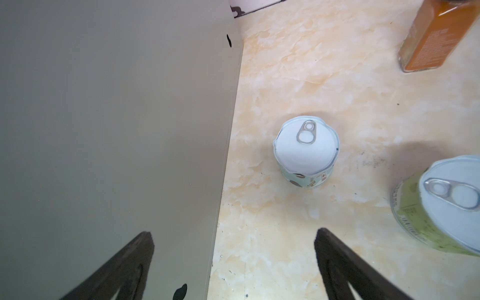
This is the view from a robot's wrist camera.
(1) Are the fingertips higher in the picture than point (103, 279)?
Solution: yes
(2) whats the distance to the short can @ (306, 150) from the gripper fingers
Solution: 146 mm
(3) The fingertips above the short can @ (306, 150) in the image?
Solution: no
